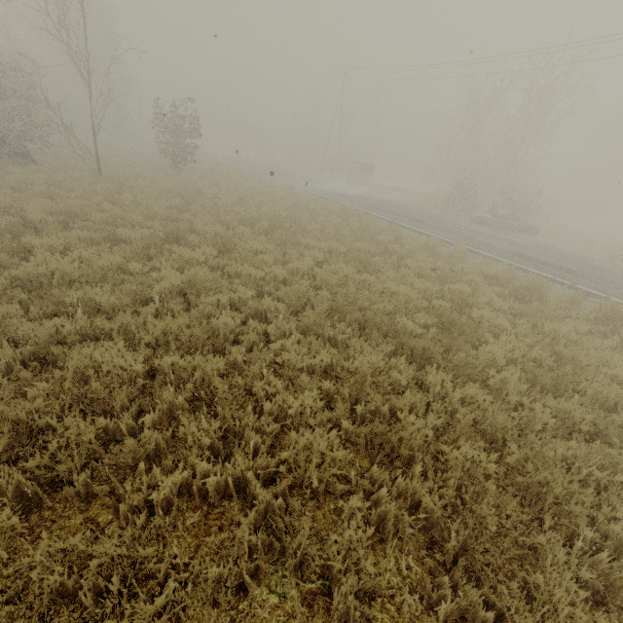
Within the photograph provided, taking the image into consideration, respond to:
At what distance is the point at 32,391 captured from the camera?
3.47 metres

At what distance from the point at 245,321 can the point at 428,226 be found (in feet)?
46.3

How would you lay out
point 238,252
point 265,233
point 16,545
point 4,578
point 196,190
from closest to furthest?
point 4,578, point 16,545, point 238,252, point 265,233, point 196,190

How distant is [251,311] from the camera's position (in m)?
6.41

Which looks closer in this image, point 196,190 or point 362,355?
point 362,355

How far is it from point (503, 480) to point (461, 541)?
52.9 inches

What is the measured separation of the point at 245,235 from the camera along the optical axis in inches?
408

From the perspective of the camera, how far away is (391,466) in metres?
3.82

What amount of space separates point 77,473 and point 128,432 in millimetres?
552

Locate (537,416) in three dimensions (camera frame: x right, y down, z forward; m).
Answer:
(3.12, 1.44, 4.30)

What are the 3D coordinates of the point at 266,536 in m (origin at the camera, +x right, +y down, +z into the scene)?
(-0.43, 2.13, 2.95)

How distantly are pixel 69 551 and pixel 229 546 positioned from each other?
1.24 metres

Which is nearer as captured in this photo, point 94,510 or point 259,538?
point 259,538

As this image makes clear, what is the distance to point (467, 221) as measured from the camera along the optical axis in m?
22.7

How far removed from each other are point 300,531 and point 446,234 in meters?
16.0

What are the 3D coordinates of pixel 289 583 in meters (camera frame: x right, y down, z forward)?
(-0.18, 2.20, 2.52)

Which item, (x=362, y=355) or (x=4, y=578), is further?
(x=362, y=355)

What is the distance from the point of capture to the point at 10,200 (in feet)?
32.0

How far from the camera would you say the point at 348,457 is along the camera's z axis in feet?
12.1

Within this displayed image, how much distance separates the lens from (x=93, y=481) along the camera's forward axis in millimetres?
3178

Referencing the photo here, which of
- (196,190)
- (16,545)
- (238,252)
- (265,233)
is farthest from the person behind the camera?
(196,190)

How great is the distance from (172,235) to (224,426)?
22.8 ft
